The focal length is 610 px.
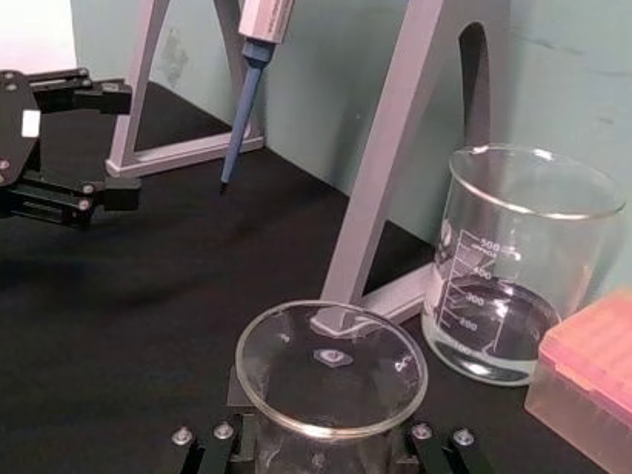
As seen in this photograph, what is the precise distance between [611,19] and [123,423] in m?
0.346

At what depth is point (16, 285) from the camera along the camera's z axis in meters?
0.393

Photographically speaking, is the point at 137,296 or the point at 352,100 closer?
the point at 137,296

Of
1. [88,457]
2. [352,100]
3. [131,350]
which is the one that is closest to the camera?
[88,457]

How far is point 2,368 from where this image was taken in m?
0.330

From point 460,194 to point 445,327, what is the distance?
0.083 m

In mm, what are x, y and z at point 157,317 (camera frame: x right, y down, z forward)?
(-100, 50, 381)

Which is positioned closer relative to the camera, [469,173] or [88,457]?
[88,457]

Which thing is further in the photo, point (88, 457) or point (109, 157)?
point (109, 157)

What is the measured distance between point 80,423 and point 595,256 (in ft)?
0.923

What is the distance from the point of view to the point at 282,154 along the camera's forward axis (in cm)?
62.0

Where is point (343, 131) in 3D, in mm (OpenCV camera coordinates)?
(24, -95, 541)

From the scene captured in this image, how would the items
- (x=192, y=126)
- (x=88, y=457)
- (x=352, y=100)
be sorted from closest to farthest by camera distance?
(x=88, y=457), (x=352, y=100), (x=192, y=126)

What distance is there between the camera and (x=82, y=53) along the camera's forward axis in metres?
0.976

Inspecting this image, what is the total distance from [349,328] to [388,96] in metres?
0.185

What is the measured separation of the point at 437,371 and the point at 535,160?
0.463 ft

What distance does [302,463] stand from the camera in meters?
0.142

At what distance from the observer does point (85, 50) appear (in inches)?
37.74

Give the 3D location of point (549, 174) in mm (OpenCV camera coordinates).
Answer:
(141, -38, 370)

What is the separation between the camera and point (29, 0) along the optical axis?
0.919 meters

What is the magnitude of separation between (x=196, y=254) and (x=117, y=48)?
1.796 ft

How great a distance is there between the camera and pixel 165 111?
0.698 m

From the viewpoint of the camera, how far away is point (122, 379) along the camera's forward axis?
13.13 inches
